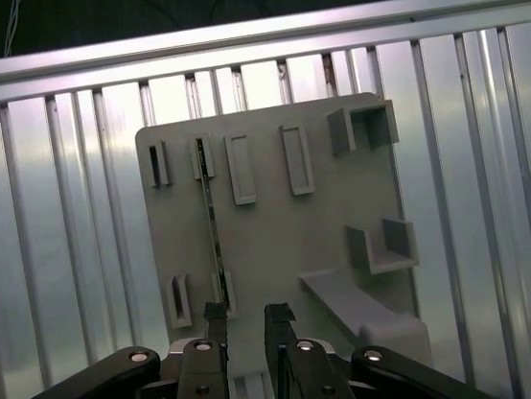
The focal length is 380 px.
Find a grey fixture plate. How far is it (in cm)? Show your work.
Pixel: (301, 237)
Edge pixels: (155, 257), (400, 217)
Apparent size = sqrt((400 - 155)**2 + (257 - 217)**2) = 248 px
Real size ~ 20.8 cm
Depth = focal length * real size / apparent size = 380 * 20.8 / 248 = 31.9 cm
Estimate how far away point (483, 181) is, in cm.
32.9
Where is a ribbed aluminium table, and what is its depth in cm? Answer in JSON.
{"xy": [34, 256], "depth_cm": 31.6}
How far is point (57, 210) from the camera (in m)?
0.32
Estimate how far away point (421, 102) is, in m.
0.33
